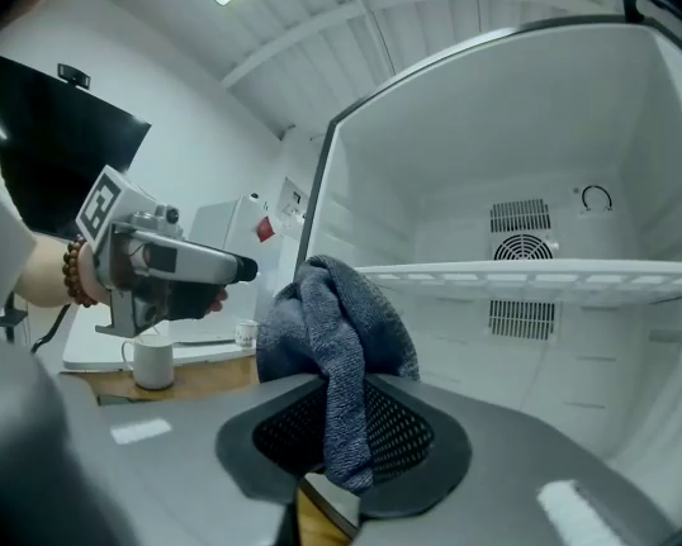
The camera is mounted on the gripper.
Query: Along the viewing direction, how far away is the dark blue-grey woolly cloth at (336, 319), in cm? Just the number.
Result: 10.3
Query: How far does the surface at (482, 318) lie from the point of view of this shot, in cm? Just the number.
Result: 23.1
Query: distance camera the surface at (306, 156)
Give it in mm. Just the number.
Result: 2305
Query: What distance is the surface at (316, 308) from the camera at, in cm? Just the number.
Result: 10.5
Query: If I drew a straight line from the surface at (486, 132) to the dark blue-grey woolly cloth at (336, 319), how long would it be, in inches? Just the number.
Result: 10.9
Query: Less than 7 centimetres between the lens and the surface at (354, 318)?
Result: No.
